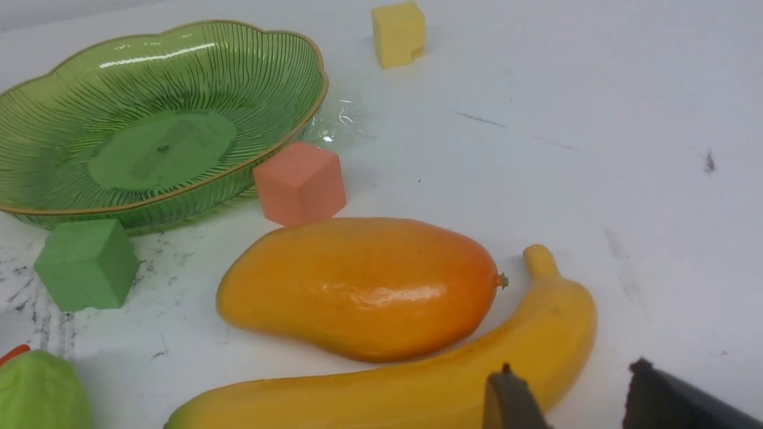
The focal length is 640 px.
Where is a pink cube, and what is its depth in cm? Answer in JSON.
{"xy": [298, 178], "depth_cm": 34.7}
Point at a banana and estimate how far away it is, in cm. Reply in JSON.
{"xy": [388, 419], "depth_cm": 22.5}
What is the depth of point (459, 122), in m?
0.428
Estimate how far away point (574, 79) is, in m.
0.442
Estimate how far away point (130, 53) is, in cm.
50.7
